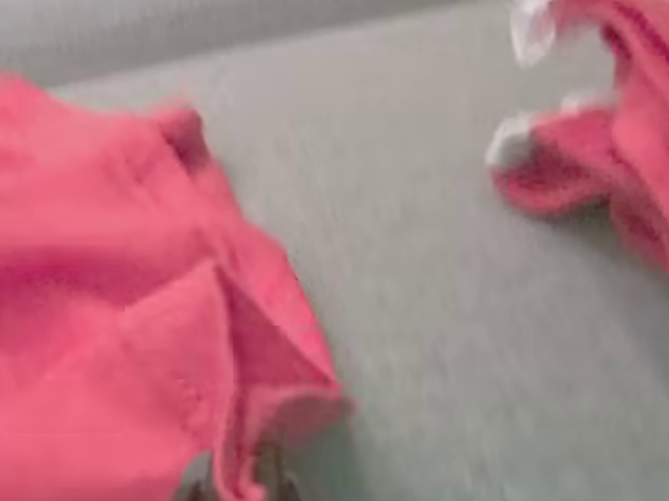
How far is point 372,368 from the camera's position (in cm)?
18.4

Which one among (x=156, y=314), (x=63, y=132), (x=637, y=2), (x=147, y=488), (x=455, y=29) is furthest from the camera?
(x=455, y=29)

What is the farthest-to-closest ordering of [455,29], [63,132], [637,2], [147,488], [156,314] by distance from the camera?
[455,29], [63,132], [637,2], [156,314], [147,488]

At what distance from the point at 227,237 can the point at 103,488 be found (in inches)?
3.33

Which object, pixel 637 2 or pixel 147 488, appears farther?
pixel 637 2

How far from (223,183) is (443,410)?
10.4cm

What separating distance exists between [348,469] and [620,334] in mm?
68

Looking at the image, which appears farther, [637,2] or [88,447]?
[637,2]

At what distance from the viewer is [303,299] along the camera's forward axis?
0.19 metres

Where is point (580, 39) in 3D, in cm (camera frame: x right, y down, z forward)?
(8.2, -7.0, 31.1)

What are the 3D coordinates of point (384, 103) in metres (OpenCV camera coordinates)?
(0.015, -0.046, 0.282)

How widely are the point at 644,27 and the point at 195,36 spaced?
1.128 feet

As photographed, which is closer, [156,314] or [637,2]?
[156,314]

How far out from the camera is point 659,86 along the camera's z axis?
0.17 meters

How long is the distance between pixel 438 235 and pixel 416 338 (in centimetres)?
3.8

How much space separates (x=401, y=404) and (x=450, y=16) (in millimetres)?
212

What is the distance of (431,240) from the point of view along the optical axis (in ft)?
0.72

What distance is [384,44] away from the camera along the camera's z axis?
32.8 centimetres

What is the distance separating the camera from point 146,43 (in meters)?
0.49

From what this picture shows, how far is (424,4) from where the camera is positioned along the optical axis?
0.50 metres

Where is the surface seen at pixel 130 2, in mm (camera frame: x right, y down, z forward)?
(-116, -139, 492)

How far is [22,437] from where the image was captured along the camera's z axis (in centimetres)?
13.4

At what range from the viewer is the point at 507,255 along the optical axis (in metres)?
0.21
